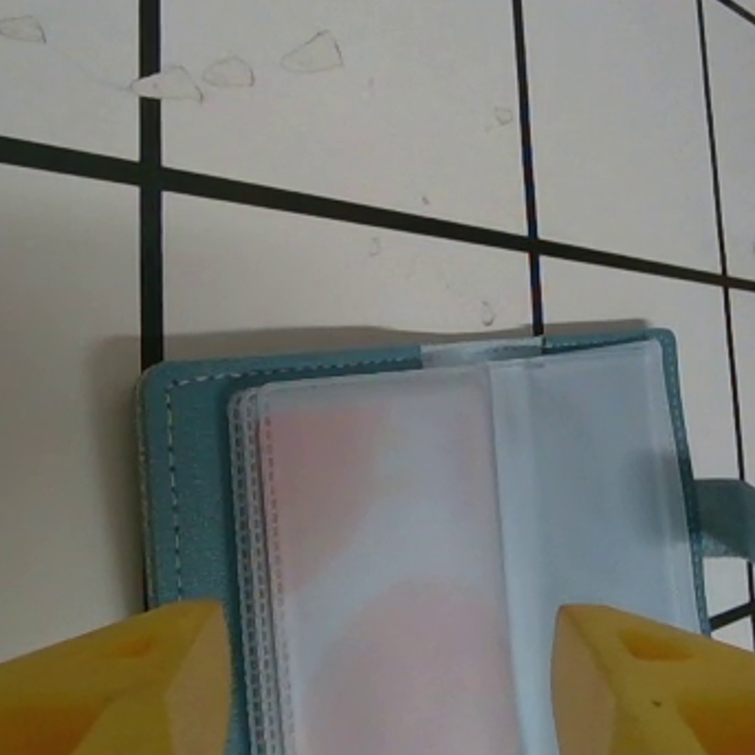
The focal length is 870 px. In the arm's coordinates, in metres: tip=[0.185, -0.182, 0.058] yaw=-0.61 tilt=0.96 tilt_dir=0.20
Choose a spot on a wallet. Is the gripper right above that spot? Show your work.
Wallet: pixel (423, 546)
Where the gripper would land: (171, 605)
Gap right in the image ~ 0.046 m
Gap up in the image ~ 0.006 m
Image right, in the arm's axes = (cos(yaw), sin(yaw)) = (cos(-0.61), sin(-0.61)) = (0.820, -0.573)
Image up, in the arm's axes = (-sin(yaw), cos(yaw)) = (0.573, 0.820)
Move = gap right * image right + gap up * image up = 0.046 * (0.820, -0.573) + 0.006 * (0.573, 0.820) = (0.041, -0.021) m
Target = tip + move = (0.185, -0.182) + (0.041, -0.021) = (0.226, -0.203) m
Length of the move = sqrt(0.041**2 + (-0.021)**2) = 0.046 m
Lined up (within 0.02 m)? 0.046 >= 0.02, so no
